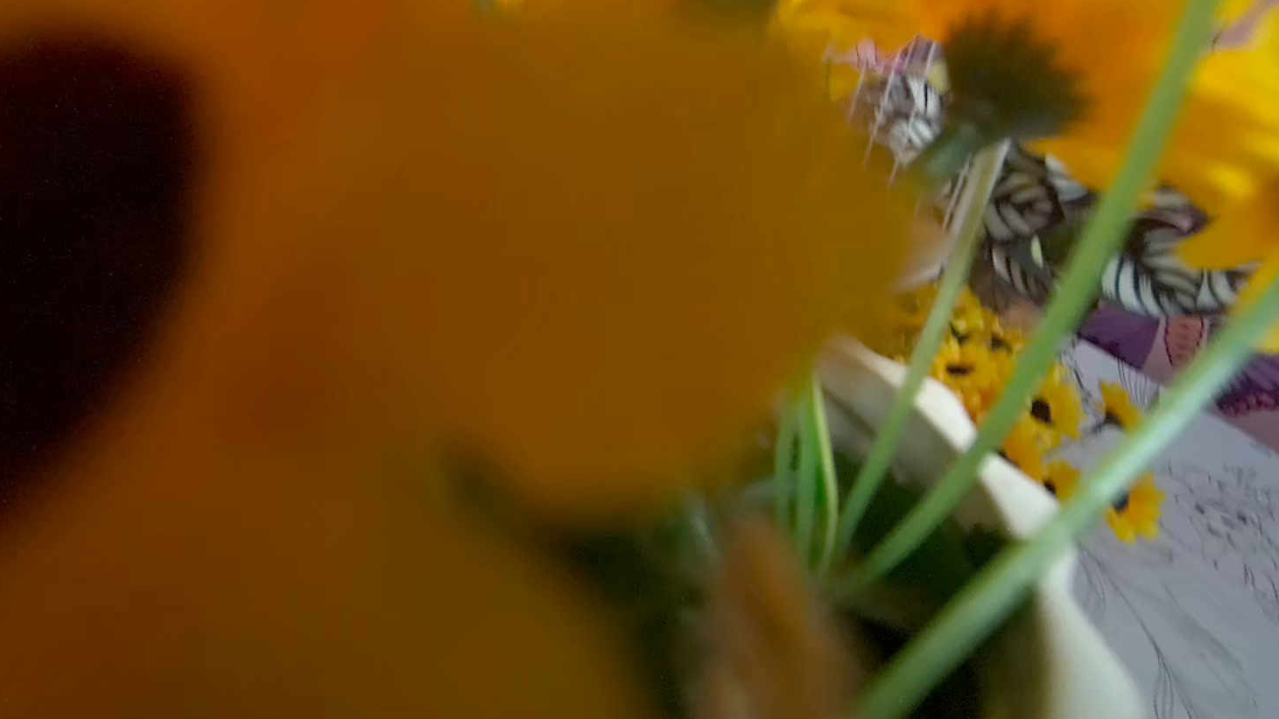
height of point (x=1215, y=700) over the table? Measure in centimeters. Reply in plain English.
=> It's 0.0 centimetres up.
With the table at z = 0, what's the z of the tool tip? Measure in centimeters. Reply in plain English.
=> The tips are 25.1 centimetres up.
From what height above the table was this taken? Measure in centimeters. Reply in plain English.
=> It's 34.4 centimetres up.
